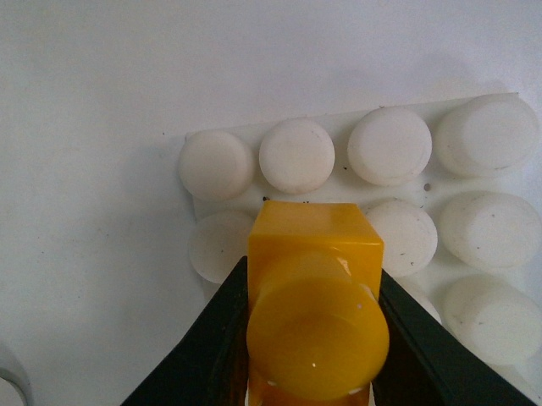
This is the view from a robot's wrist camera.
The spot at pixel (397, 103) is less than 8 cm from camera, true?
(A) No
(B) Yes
(A) No
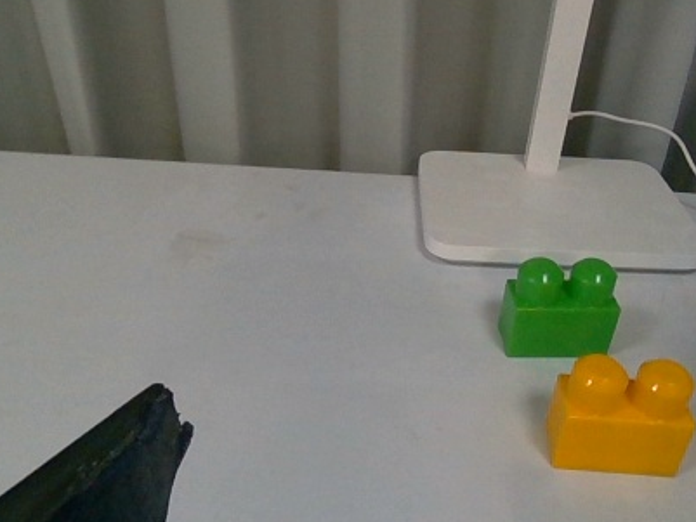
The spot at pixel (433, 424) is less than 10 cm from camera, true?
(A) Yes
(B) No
(B) No
